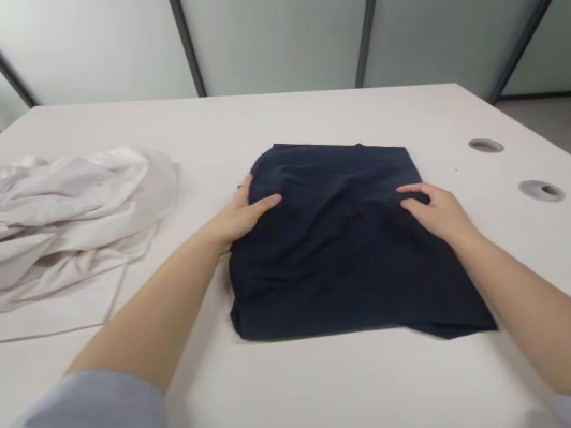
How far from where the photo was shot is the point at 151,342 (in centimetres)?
34.5

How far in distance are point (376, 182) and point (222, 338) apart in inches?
14.13

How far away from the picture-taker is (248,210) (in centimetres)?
44.9

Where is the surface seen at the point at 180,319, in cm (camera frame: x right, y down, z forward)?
(-10.5, 13.7, 37.1)

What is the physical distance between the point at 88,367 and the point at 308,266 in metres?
0.246

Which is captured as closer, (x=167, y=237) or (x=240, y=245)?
(x=240, y=245)

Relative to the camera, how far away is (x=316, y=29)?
1634mm

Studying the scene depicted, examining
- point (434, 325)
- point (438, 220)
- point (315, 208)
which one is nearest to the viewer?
point (434, 325)

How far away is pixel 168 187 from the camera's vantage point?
57.6 centimetres

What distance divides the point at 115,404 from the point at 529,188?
655 mm

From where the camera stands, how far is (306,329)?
15.65 inches

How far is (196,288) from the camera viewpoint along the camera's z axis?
393 millimetres

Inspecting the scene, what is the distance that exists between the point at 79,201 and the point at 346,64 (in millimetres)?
1909

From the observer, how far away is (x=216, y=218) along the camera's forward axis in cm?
44.0

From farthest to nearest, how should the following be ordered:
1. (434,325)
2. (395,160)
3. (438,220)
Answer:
(395,160)
(438,220)
(434,325)

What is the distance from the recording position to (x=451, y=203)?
446 millimetres

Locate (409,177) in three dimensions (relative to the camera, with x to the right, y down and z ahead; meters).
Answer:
(0.212, -0.084, 0.556)

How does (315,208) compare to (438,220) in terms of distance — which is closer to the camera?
(438,220)

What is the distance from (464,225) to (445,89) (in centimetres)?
73.6

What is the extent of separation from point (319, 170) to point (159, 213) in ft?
0.912

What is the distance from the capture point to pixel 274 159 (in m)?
0.612

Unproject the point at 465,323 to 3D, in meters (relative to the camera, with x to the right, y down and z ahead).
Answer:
(0.200, 0.158, 0.394)

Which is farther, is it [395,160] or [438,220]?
[395,160]
